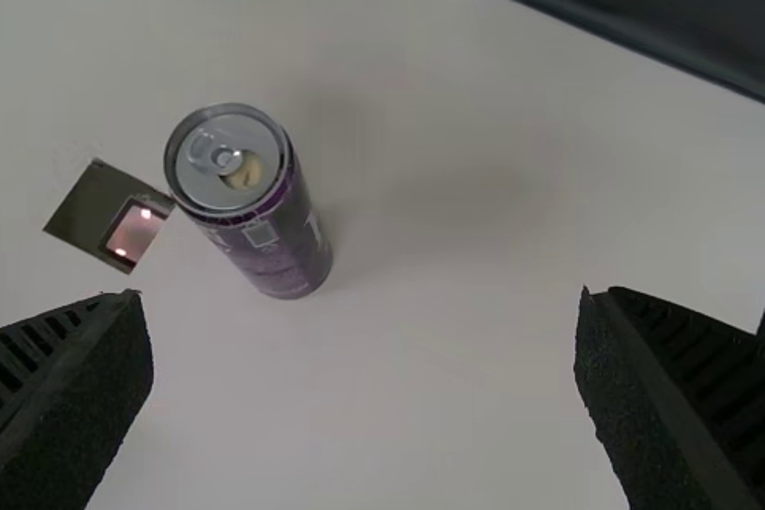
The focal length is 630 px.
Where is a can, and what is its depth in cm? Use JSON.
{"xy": [233, 171], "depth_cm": 26.4}
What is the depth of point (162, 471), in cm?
37.6
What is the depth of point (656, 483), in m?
0.08
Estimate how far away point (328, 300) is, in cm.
40.5
